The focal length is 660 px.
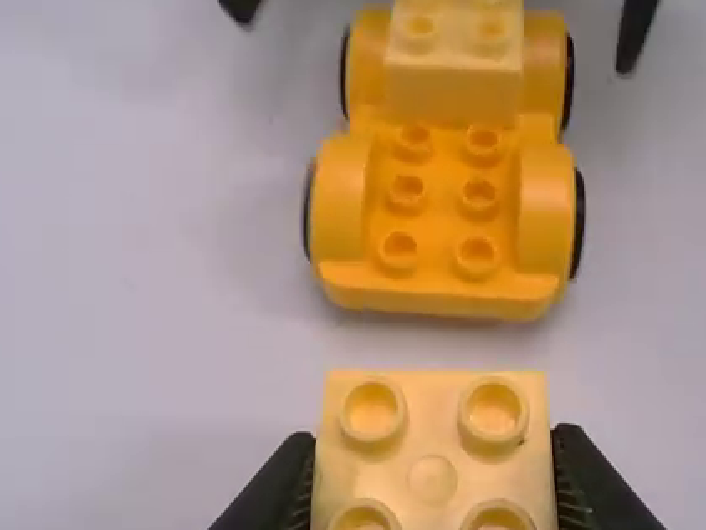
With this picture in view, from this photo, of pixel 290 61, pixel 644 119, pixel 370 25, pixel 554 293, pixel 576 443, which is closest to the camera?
pixel 576 443

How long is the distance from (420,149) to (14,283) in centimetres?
10.3

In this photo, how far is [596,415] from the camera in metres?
0.135

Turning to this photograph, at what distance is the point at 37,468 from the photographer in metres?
0.142

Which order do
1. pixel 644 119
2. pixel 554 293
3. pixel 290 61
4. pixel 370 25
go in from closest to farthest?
1. pixel 554 293
2. pixel 370 25
3. pixel 644 119
4. pixel 290 61

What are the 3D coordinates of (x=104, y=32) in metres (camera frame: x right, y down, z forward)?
(-0.080, -0.076, 0.218)

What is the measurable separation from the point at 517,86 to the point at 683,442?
0.084 meters

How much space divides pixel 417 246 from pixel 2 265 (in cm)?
10.5

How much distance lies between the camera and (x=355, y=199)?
132 millimetres

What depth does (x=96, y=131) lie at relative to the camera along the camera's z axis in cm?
19.4

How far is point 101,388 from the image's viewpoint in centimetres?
15.0

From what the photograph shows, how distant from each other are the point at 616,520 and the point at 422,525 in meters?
0.025

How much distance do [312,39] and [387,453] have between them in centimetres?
15.7

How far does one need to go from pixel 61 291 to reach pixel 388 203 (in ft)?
0.271

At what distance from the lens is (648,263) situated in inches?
6.02

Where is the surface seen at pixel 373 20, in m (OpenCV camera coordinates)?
(0.005, -0.060, 0.159)

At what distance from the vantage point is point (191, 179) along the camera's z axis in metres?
0.180

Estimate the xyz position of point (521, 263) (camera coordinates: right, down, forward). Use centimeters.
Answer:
(3.5, 0.0, 13.2)

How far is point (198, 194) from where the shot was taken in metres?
0.178

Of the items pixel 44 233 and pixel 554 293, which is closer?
pixel 554 293

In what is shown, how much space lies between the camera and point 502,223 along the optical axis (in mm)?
138

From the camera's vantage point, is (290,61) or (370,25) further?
(290,61)

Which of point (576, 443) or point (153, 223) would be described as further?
point (153, 223)
